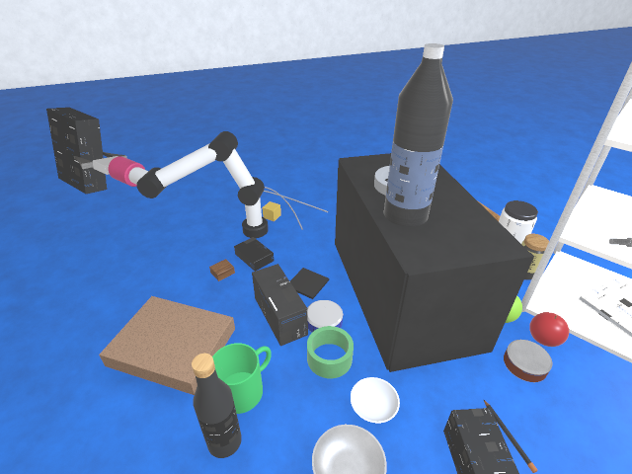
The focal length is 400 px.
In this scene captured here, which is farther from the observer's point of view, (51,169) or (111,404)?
(51,169)

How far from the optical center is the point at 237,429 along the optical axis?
66.8cm

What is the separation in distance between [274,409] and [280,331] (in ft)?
0.504

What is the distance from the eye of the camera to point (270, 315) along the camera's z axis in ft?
2.859

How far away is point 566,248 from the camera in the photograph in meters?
1.140

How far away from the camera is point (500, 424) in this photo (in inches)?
28.37

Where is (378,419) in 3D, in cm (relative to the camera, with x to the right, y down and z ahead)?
(11.5, 33.5, 72.7)

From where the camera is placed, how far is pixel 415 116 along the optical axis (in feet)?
2.080

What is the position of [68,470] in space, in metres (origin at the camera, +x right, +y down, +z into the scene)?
(-0.414, 0.391, 0.662)

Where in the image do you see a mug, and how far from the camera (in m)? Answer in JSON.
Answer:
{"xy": [238, 369], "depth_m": 0.801}

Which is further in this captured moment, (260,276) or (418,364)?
(260,276)

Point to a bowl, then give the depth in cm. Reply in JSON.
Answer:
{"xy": [374, 400], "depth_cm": 76.0}

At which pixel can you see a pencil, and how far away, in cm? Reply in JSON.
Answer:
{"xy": [513, 439], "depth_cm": 69.6}

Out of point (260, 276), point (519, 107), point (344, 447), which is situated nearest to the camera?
point (344, 447)

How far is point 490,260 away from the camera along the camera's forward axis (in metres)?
0.681

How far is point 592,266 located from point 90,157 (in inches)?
55.98

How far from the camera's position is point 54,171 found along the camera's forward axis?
1498mm

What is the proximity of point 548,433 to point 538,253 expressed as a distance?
42.6cm

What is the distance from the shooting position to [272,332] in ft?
2.934

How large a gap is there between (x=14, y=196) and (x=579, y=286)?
1.757 metres
